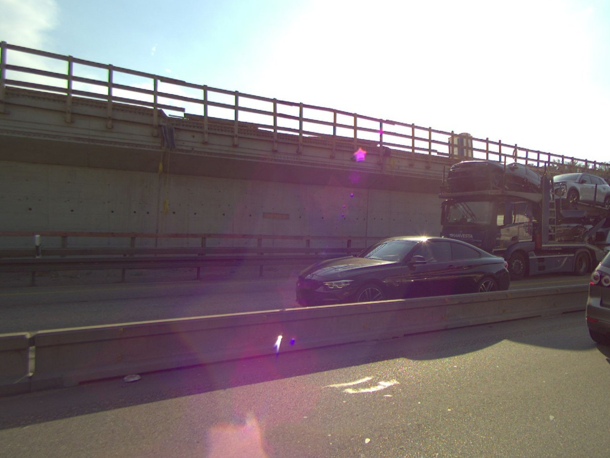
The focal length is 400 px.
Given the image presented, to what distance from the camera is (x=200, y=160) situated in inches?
599

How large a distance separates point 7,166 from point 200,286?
26.8 feet

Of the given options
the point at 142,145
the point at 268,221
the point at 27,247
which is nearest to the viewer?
the point at 27,247

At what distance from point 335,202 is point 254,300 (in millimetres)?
11027

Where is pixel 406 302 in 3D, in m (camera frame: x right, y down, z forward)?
(1.49, 1.03, 5.76)

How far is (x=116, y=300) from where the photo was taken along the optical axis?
8.16 metres

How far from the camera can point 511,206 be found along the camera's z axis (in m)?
12.1

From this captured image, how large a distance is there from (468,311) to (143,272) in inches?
398

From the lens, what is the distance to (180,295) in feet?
28.5

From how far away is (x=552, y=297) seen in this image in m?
7.51

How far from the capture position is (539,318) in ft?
22.1

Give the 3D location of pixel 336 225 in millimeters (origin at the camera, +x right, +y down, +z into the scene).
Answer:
(1539, -175, 18723)

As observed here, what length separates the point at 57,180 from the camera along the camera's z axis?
547 inches

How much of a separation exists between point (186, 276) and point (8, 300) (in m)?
4.56

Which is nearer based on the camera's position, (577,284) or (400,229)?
(577,284)

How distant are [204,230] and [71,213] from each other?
443cm

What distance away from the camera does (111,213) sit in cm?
1458

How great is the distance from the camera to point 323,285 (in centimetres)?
696

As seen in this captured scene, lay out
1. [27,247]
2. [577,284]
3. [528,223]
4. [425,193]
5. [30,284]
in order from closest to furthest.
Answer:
1. [577,284]
2. [30,284]
3. [27,247]
4. [528,223]
5. [425,193]

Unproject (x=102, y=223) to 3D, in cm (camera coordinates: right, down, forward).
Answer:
(-705, -17, 1444)

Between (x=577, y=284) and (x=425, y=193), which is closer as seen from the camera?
(x=577, y=284)

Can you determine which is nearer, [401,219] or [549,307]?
[549,307]

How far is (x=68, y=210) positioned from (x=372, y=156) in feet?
39.9
